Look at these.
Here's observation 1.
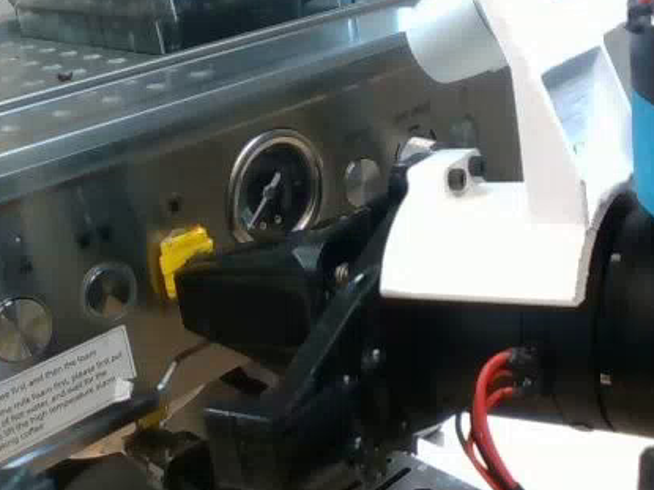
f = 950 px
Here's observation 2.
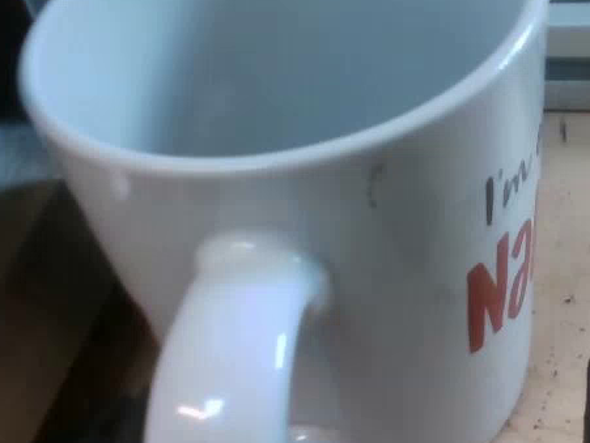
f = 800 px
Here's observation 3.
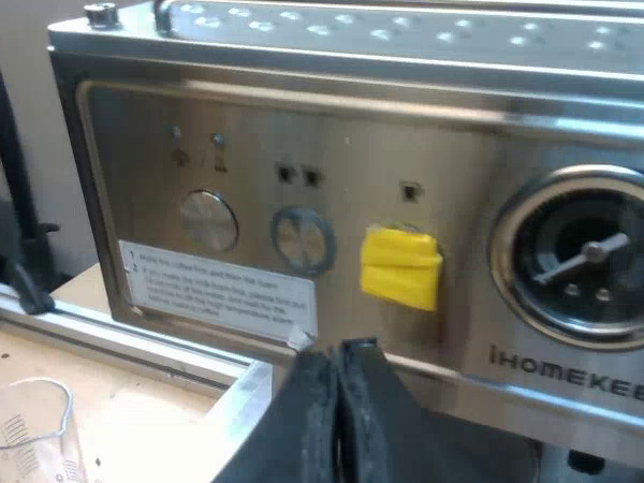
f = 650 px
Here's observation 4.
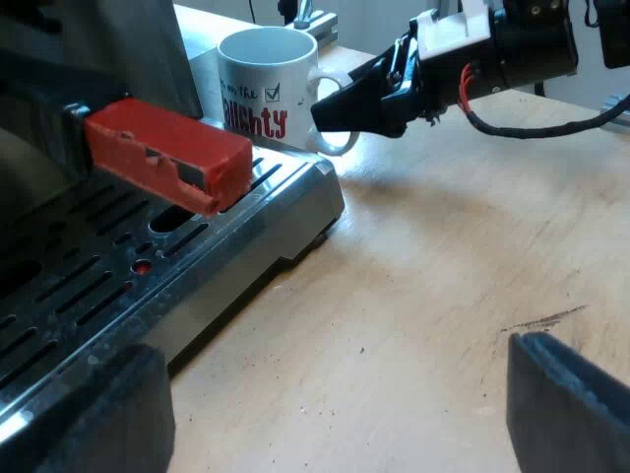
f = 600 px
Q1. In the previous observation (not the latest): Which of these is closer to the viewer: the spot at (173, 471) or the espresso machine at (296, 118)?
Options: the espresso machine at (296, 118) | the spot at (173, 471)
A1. the espresso machine at (296, 118)

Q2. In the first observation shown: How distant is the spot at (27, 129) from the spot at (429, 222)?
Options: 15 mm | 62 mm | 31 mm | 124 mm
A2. 124 mm

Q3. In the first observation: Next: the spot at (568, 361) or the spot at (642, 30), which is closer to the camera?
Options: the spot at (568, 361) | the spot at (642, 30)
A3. the spot at (642, 30)

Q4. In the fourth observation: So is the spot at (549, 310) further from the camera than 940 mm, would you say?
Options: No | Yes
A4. No

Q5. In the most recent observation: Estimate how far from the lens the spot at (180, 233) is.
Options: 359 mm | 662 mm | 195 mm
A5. 359 mm

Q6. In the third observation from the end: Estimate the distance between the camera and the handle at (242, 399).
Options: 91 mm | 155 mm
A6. 91 mm

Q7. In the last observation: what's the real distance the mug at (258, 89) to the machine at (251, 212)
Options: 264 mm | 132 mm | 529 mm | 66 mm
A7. 132 mm

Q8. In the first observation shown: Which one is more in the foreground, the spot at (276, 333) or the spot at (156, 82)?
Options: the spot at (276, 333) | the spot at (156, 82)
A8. the spot at (276, 333)

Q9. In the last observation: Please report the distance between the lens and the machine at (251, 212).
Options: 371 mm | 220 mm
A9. 371 mm

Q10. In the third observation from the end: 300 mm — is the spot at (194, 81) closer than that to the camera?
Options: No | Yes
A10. Yes

